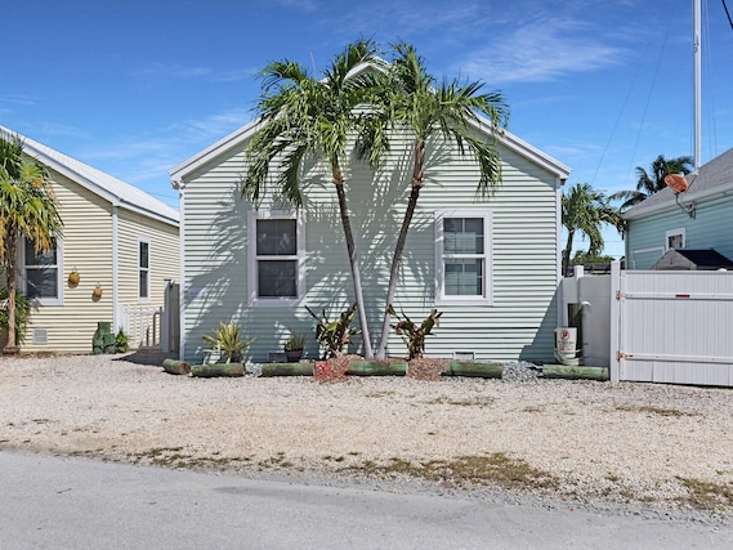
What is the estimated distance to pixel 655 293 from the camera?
1040 cm

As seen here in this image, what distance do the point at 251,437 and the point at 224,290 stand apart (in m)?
5.88

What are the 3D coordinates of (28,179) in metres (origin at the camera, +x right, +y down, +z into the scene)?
(-7.11, -2.01, 14.13)

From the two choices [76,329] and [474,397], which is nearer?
[474,397]

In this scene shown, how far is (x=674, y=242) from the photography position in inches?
693

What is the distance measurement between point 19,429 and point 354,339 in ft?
20.3

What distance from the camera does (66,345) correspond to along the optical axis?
48.8ft

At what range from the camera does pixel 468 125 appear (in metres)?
11.9

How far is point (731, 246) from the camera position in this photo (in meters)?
14.5

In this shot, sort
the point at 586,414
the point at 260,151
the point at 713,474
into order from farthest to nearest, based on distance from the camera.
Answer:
the point at 260,151
the point at 586,414
the point at 713,474

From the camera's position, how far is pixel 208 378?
11385mm

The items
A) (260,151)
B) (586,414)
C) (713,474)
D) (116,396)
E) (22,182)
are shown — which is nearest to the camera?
(713,474)

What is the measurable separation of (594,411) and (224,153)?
7.96 metres

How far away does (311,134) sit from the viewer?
1095 centimetres

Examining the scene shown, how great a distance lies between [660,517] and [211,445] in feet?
13.6

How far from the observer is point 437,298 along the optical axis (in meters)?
12.6

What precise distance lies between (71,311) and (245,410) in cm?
809

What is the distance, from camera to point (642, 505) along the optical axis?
4.97 m

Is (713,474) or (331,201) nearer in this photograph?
(713,474)

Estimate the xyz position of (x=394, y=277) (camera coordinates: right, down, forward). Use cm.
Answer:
(50, 5, 1201)

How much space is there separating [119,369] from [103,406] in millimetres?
3680

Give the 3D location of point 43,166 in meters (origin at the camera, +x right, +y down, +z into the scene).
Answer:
(-7.10, -2.38, 14.73)

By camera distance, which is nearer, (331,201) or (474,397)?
(474,397)
